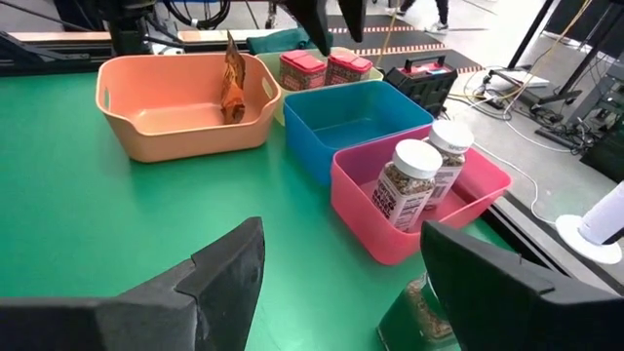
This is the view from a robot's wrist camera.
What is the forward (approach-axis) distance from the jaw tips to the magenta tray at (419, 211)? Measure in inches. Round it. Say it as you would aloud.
eight inches

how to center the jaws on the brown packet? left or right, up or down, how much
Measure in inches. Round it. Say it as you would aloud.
five inches left and one inch up

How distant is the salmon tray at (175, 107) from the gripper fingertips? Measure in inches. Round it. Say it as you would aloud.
seventeen inches

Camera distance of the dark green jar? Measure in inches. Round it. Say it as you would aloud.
nine inches

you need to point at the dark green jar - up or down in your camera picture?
down

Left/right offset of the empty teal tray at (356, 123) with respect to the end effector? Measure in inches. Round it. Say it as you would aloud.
two inches right

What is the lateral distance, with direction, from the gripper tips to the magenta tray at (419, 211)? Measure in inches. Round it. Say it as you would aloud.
four inches right

